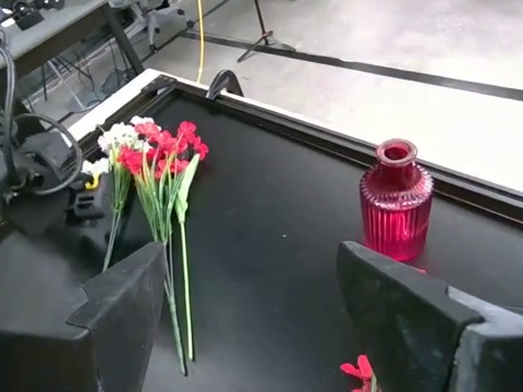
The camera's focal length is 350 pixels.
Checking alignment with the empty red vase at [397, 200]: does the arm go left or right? right
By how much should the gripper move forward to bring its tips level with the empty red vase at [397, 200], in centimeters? 17.8
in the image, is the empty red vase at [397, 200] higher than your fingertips yes
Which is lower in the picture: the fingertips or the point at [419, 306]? the point at [419, 306]
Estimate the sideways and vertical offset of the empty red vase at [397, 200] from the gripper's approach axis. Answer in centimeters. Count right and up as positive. [13.3, -5.2]
